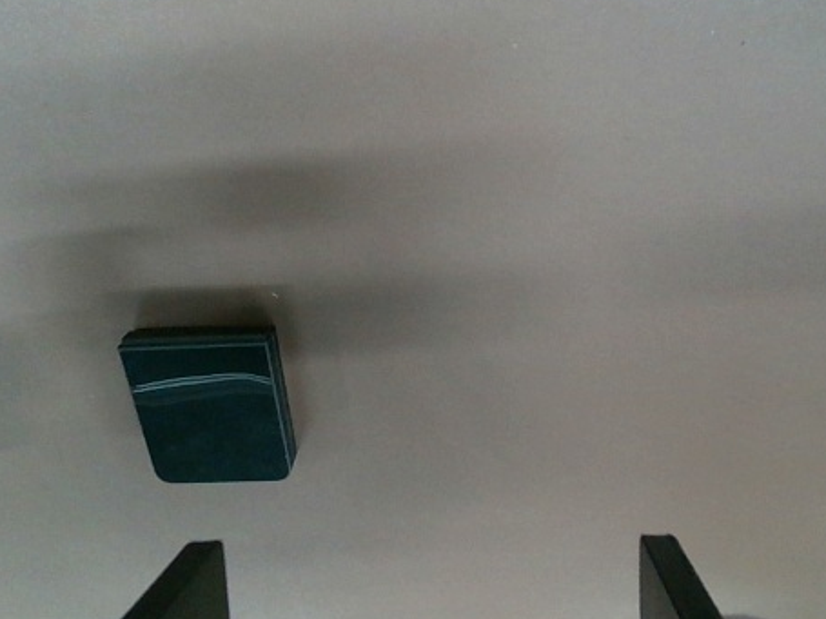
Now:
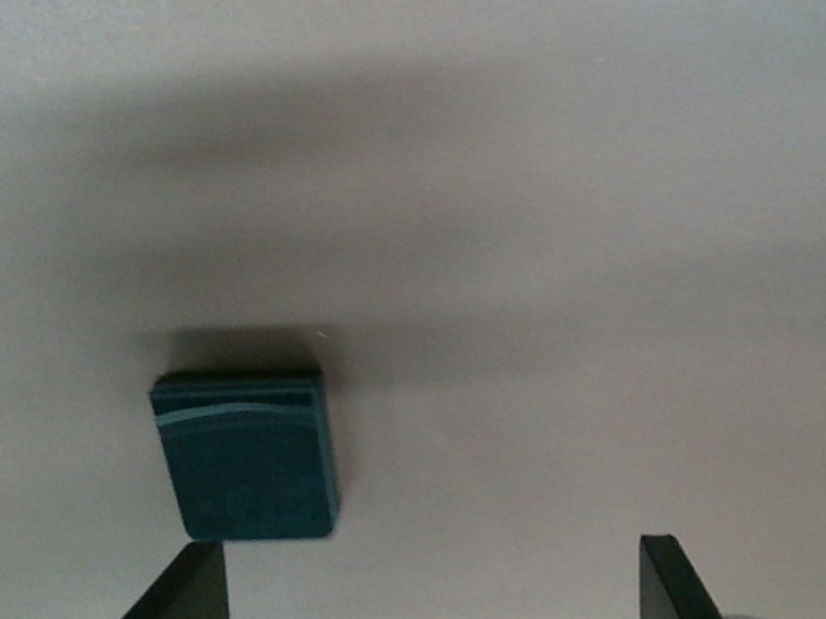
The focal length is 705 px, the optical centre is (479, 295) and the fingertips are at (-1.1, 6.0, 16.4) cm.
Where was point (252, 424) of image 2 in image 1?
[217, 375]
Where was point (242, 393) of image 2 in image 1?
[204, 346]
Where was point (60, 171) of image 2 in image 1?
[34, 145]
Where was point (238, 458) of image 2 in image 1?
[202, 406]
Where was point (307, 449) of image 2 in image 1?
[266, 397]
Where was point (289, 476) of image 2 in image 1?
[249, 423]
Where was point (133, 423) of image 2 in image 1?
[104, 375]
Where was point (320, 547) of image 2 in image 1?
[278, 487]
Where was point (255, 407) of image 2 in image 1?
[216, 360]
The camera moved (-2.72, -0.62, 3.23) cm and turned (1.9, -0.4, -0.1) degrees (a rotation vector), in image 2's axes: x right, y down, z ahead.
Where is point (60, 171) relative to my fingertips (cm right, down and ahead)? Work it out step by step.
Match in image 1: (34, 145)
Lens distortion: small, but the shift is too small to rely on once the turn is undone
Depth ≈ 27.5 cm
Right of the camera ≈ -16.5 cm
Down from the camera ≈ -4.9 cm
Offset = (right, down, depth) − fingertips = (-16.5, -4.9, 27.5) − (-1.1, 6.0, 16.4) = (-15.4, -10.9, 11.1) cm
If I closed now, would that point be between the fingertips? no
